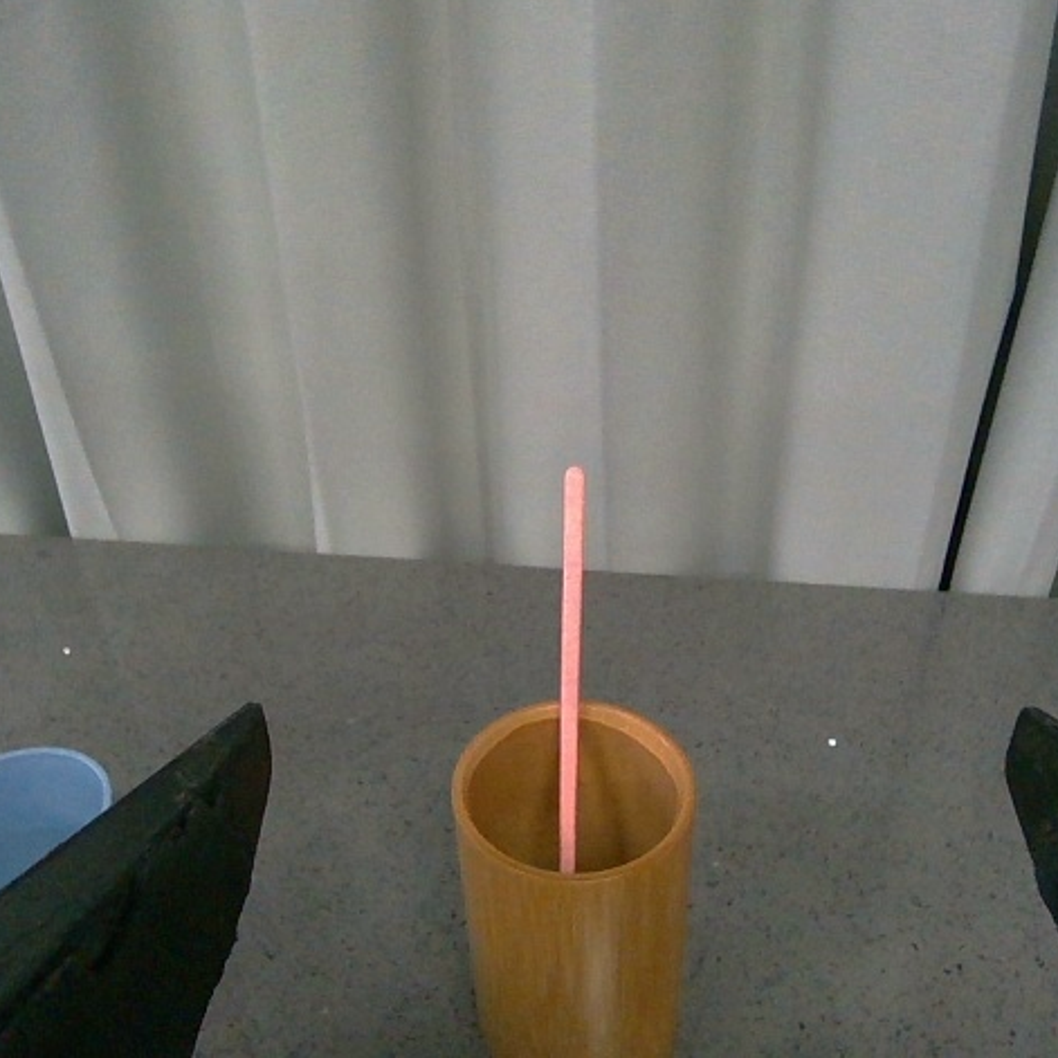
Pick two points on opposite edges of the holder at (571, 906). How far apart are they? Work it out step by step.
Actual span ≈ 7.1 cm
Opposite edges: (463, 880), (688, 880)
Apparent span = 688 - 463 = 225 px
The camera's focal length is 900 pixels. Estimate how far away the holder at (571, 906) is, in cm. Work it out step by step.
Depth = focal length × actual span / apparent span = 900 × 7.1 / 225 = 28.4 cm
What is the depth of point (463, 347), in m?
0.60
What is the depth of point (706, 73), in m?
0.48
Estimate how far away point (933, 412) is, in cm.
55.6
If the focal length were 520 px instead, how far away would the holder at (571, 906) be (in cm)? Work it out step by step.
Depth = focal length × actual span / apparent span = 520 × 7.1 / 225 = 16.4 cm
